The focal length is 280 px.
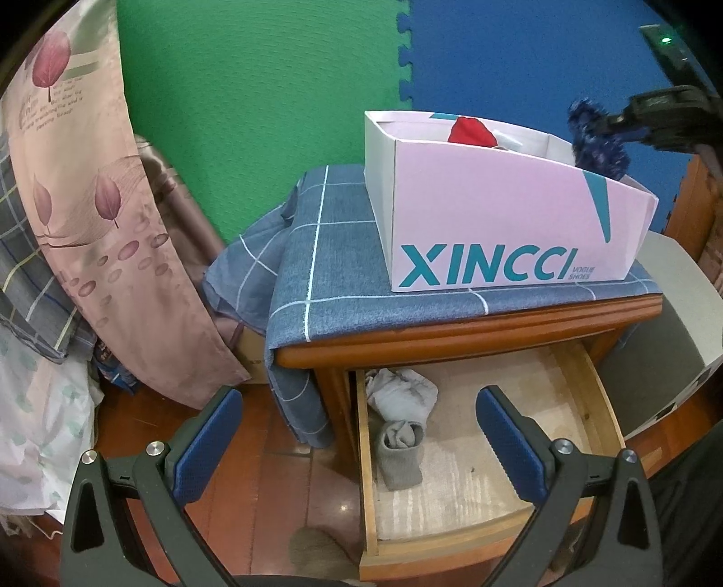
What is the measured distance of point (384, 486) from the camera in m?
0.295

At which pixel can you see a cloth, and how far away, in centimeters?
[344, 253], 25.2 centimeters

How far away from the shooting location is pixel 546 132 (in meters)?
0.414

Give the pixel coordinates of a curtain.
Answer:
(91, 203)

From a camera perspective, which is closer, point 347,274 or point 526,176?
point 526,176

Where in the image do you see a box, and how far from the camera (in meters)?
(520, 212), 0.163 meters

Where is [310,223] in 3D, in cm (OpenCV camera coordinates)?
(-5.5, -9.4, 29.9)

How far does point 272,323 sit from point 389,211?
0.116 m

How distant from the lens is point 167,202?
502mm

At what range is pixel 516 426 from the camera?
7.5 centimetres

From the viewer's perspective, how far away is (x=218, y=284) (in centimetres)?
49.8

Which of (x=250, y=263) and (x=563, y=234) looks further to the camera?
(x=250, y=263)

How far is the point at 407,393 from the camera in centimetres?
34.5

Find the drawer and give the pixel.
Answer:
(457, 538)

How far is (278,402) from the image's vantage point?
0.961 ft

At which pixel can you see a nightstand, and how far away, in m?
[452,343], 0.192 m

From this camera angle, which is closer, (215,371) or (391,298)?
(391,298)

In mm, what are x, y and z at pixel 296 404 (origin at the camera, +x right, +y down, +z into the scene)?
(-65, 101, 270)

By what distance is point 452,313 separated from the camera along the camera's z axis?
0.187 meters

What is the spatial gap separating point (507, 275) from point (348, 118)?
1.458 feet

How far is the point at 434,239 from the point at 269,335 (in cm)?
13.4

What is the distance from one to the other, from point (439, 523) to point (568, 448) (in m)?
0.298
